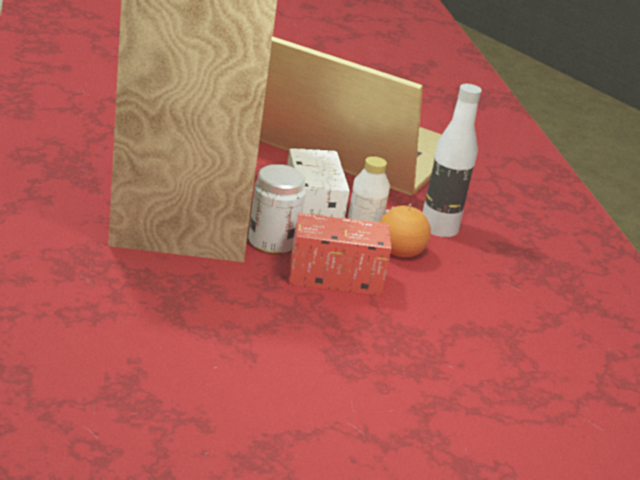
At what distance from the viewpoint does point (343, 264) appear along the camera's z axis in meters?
1.510

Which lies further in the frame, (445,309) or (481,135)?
(481,135)

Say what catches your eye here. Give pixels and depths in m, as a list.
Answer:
- bottle (370, 192): 1.624 m
- jar (276, 208): 1.548 m

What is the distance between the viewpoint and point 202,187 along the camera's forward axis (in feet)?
4.929

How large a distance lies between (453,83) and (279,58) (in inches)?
23.83

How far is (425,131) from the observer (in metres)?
1.998

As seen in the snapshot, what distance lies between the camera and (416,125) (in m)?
1.693

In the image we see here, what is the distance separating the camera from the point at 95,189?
1677mm

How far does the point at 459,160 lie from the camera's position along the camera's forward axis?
5.376 feet

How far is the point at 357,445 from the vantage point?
1.264 m

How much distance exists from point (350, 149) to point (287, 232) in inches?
11.05

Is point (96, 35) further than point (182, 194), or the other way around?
point (96, 35)

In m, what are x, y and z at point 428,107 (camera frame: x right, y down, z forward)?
(0.205, -0.250, 2.125)

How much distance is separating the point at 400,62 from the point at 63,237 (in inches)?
38.78

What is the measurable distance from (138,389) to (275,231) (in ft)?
1.181

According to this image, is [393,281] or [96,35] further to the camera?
[96,35]

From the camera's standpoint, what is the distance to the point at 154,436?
122.9 centimetres

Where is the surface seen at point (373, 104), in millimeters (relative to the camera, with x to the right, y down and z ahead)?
(81, -206, 1708)
